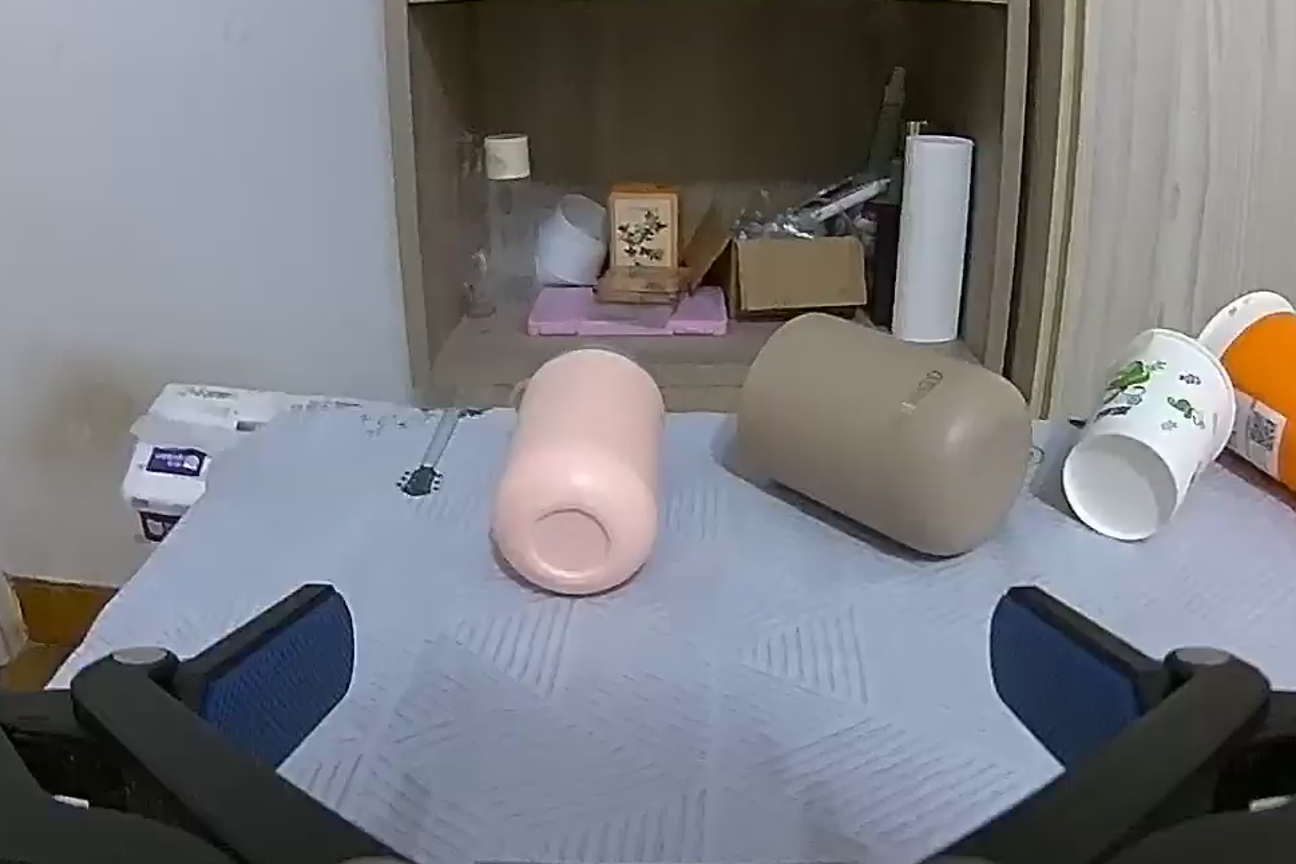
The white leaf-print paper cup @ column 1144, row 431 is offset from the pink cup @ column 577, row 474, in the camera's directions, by 22.6 centimetres right, 1.0 centimetres up and 3.1 centimetres forward.
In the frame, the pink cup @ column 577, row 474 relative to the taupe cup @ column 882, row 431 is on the left.
